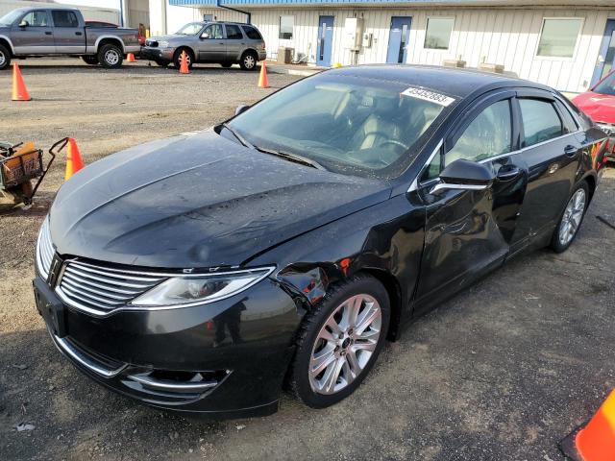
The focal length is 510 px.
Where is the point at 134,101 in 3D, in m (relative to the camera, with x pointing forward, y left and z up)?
(11.69, 4.00, 2.98)

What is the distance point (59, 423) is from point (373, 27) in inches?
829

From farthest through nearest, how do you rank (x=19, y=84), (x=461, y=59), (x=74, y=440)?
(x=461, y=59) > (x=19, y=84) > (x=74, y=440)

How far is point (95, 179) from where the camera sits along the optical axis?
2898 millimetres

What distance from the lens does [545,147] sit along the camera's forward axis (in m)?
3.92

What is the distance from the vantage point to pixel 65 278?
227cm

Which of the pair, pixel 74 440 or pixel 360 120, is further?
pixel 360 120

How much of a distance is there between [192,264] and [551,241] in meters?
3.74

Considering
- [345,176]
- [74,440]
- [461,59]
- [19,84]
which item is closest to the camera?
[74,440]

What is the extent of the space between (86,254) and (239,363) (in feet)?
2.71

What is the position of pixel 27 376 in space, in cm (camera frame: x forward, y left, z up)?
(275, 152, -79)

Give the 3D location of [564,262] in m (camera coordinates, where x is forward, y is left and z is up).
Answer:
(4.72, -2.40, -0.30)

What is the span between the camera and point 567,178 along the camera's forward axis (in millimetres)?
4273

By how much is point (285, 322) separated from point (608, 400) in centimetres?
157

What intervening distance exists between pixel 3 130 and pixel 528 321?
8.30m

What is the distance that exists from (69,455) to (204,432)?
0.60 m

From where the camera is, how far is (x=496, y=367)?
10.3ft

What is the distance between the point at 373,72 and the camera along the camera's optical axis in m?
3.70

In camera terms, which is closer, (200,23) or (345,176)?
(345,176)

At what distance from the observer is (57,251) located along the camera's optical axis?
92.3 inches

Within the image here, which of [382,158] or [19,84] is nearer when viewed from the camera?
[382,158]

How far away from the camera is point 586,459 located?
2.41 m

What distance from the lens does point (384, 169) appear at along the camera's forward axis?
9.41 feet
